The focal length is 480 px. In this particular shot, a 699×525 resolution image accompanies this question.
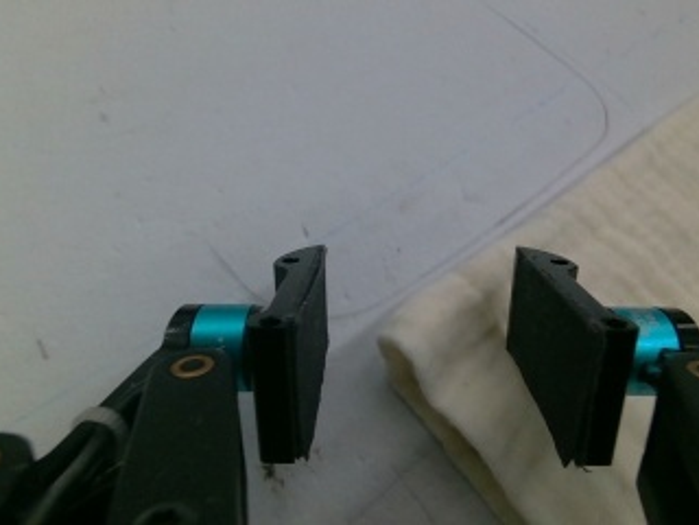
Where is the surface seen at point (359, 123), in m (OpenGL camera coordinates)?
(0.003, 0.044, -0.150)

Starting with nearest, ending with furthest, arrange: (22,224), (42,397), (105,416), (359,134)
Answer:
(105,416) → (42,397) → (22,224) → (359,134)

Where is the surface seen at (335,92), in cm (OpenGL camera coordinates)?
(-0.4, 5.6, -15.6)

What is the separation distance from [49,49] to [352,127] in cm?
10.1

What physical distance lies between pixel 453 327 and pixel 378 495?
0.039 m

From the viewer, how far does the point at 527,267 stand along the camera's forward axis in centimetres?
8.9

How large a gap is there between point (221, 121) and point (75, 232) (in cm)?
5.2

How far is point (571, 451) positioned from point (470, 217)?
7.5 centimetres

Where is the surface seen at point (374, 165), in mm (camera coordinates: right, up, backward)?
(8, 29, -141)

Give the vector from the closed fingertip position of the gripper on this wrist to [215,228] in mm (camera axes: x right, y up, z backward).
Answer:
(-51, 16, -14)

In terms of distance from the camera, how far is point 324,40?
0.168 m

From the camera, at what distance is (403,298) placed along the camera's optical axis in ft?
0.394

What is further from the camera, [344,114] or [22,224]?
[344,114]

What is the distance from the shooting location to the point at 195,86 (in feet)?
0.501

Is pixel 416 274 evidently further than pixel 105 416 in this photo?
Yes

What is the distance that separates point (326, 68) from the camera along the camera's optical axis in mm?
161

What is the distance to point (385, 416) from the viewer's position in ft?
0.346

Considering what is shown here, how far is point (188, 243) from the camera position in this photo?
0.407ft

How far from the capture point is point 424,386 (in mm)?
88

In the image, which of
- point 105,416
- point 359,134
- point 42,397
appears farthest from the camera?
point 359,134

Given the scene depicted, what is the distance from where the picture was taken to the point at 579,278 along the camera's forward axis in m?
0.109

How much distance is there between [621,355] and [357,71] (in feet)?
0.425

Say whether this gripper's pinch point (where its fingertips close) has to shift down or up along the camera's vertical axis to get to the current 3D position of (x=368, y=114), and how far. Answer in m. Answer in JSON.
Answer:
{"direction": "up", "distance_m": 0.055}

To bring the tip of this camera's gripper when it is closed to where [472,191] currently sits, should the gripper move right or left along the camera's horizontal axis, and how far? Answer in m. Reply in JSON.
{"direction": "right", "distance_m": 0.021}

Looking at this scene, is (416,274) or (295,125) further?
(295,125)

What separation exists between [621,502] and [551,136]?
11.2 centimetres

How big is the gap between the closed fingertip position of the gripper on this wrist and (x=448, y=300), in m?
0.019
